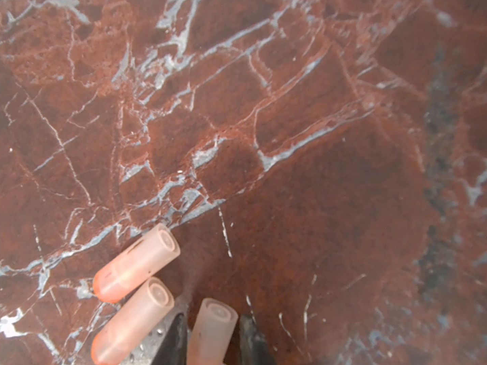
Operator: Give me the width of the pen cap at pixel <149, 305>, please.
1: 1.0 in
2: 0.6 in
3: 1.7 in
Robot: 2
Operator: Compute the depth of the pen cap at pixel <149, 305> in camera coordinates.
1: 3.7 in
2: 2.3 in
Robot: 1
